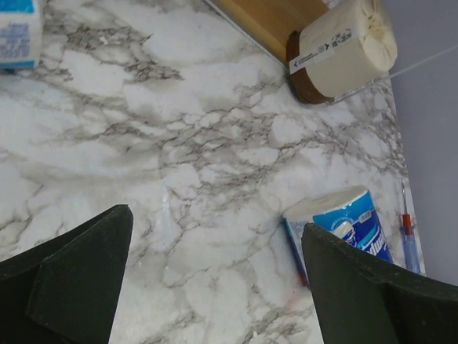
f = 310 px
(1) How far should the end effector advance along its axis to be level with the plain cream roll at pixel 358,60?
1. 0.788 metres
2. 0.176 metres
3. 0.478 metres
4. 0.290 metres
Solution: 4.
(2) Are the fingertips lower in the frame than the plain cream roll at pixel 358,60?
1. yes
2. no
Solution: 1.
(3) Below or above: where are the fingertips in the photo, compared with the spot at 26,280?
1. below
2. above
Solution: 2.
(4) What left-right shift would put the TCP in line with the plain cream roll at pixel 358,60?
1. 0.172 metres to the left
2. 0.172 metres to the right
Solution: 2.
